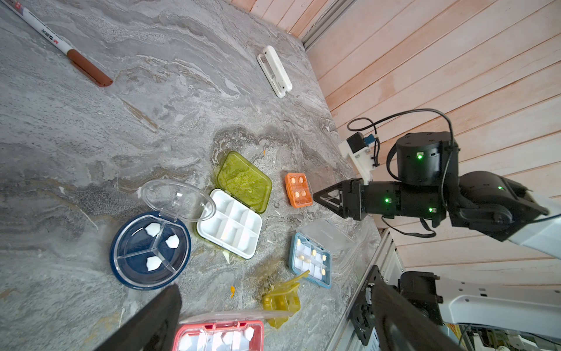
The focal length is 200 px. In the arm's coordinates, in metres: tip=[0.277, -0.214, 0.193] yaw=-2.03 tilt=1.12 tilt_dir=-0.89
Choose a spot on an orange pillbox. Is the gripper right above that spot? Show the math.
Orange pillbox: at (299, 192)
Going straight down, the gripper lands at: (167, 291)
Error right in the picture ≈ 0.212 m
Error up in the picture ≈ 0.172 m
Picture right, in the arm's axes = (cos(yaw), sin(yaw)) = (cos(-2.03), sin(-2.03)) = (-0.443, -0.896)
Picture up, in the arm's axes = (-sin(yaw), cos(yaw)) = (0.896, -0.443)
Move = error right · picture right + error up · picture up = 0.212 · (-0.443, -0.896) + 0.172 · (0.896, -0.443) = (0.060, -0.266) m
New position = tip + move = (0.277, -0.214) + (0.060, -0.266) = (0.337, -0.480) m
Distance to move = √(0.060² + (-0.266)²) = 0.273 m
Lined up (within 0.02 m)? 0.273 ≥ 0.02, so no
